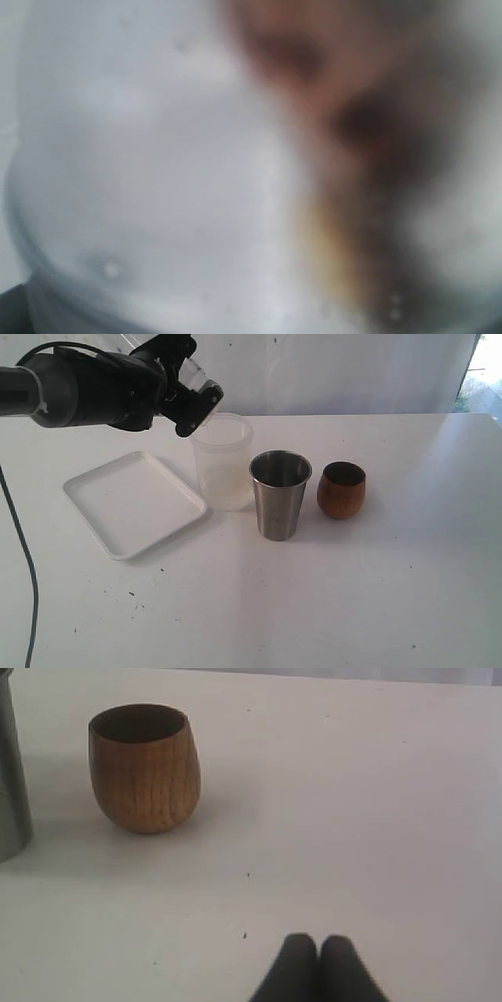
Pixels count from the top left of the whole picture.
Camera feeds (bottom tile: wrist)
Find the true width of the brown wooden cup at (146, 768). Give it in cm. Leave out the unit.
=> 7.9
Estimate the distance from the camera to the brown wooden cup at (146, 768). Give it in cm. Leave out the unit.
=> 41.8
